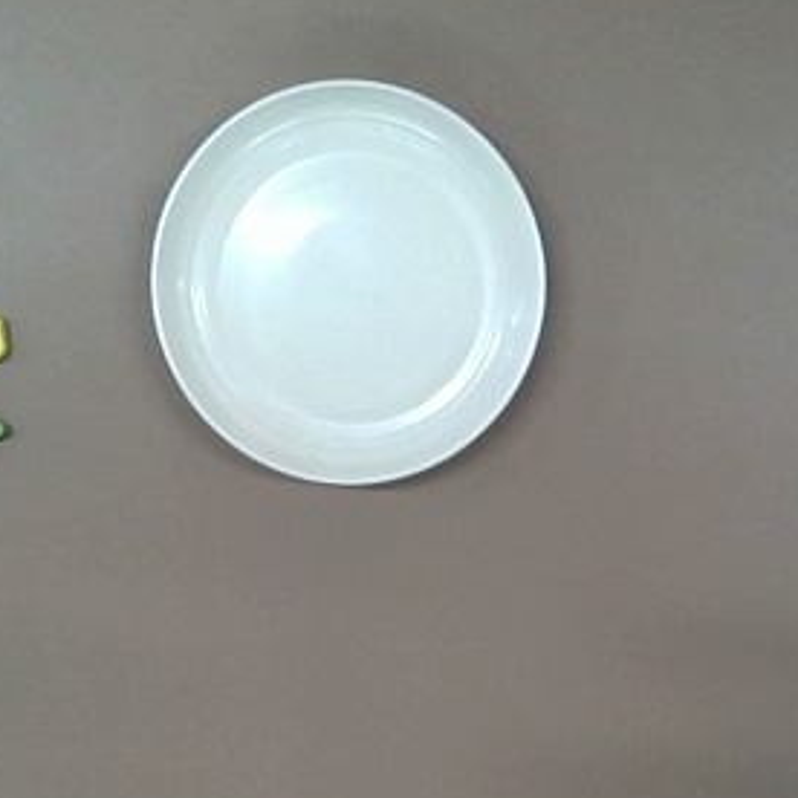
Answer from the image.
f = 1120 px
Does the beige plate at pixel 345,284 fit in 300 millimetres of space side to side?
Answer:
yes
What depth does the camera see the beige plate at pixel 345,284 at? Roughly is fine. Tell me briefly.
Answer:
The beige plate at pixel 345,284 lies at roughly 58 centimetres from the camera.
